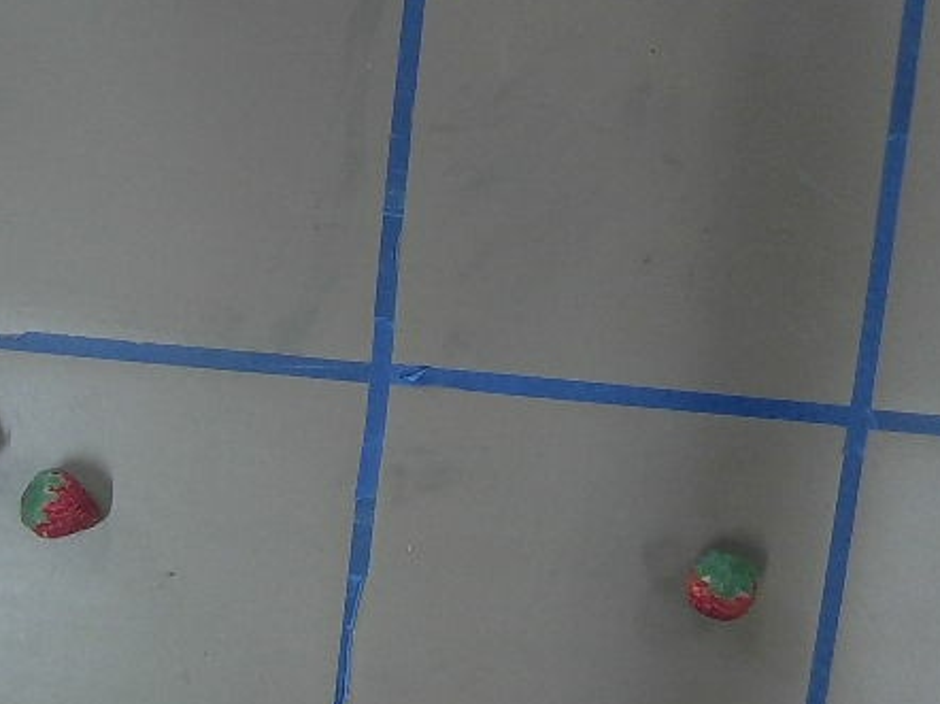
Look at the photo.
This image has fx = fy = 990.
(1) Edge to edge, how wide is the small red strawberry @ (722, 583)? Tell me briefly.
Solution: About 1.2 in.
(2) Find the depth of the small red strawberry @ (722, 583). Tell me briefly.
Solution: About 18.7 in from the camera.
